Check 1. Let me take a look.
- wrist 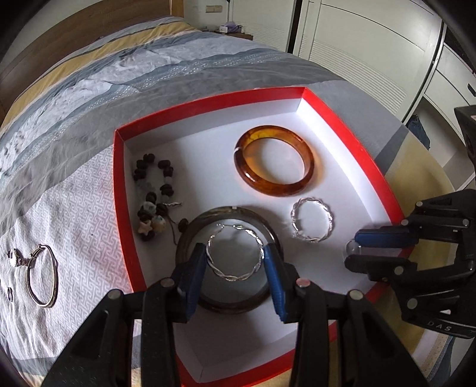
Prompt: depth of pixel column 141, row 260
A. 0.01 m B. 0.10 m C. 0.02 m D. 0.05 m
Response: B. 0.10 m

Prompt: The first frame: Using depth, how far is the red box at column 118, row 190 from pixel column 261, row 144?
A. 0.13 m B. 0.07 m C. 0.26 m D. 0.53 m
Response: A. 0.13 m

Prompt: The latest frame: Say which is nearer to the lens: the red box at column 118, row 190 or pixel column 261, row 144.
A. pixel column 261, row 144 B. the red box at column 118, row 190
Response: B. the red box at column 118, row 190

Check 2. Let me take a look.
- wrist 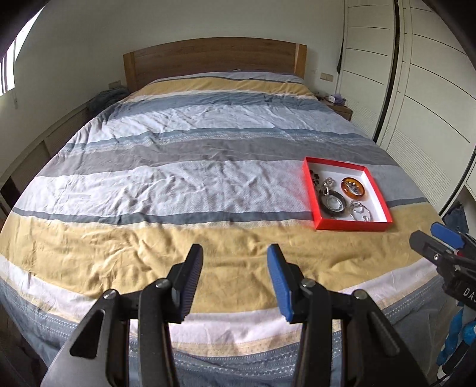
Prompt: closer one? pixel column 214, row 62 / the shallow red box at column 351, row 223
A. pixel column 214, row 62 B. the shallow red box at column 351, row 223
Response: B. the shallow red box at column 351, row 223

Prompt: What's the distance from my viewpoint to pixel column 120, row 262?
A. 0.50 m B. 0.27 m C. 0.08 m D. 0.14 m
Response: B. 0.27 m

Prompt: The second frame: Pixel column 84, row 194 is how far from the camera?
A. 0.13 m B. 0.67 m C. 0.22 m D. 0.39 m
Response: D. 0.39 m

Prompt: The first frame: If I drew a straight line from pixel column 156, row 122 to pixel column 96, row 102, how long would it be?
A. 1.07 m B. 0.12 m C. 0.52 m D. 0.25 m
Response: D. 0.25 m

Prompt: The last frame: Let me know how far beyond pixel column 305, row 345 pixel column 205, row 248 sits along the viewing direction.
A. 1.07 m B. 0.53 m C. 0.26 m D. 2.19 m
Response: C. 0.26 m

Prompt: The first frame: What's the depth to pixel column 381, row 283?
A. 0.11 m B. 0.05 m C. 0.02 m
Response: A. 0.11 m

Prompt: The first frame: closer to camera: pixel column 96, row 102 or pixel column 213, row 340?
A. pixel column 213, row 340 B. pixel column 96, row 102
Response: A. pixel column 213, row 340

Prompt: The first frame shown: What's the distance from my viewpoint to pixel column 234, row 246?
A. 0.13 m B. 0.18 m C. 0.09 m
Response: A. 0.13 m

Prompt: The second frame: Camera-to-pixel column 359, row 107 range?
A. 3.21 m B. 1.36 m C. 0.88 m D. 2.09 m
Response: B. 1.36 m

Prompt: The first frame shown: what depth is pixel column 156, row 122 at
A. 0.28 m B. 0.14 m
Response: B. 0.14 m

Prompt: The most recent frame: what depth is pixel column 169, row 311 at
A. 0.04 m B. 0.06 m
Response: B. 0.06 m

